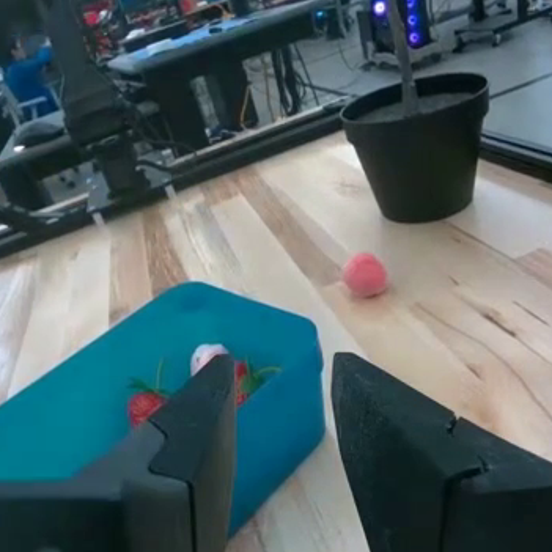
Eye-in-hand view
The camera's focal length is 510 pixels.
Input: Teleop check: in the wrist view, should I jog up or down to line up with the plant pot @ (417, 148), and how far? Use a full sentence.
Output: The TCP, moving up or down in the tool frame to center on the plant pot @ (417, 148), needs to go 1.4 centimeters up.
Input: Relative to my gripper, is the plant pot @ (417, 148) on the left or the right? Use a full sentence.
Output: Relative to the end effector, the plant pot @ (417, 148) falls on the right.
Input: What's the horizontal offset of the pink ball from the tool tip in this view? Use a full sentence.
Output: The side-to-side move that centers the gripper on the pink ball is 8.4 centimeters right.
Input: What distance along the pointing axis separates the jaws from the plant pot @ (417, 148)? Use a full sentence.
Output: Moving straight along its axis, the tool tip reaches the level of the plant pot @ (417, 148) after 31.9 centimeters.
